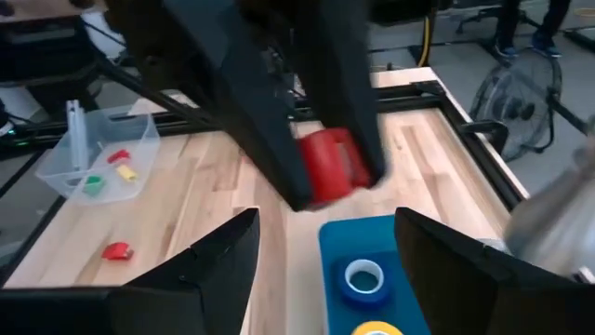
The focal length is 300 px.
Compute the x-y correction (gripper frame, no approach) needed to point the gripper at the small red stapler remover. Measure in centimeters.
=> 0.5 cm to the left and 3.1 cm up, roughly.
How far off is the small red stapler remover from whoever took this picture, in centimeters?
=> About 7.3 cm.
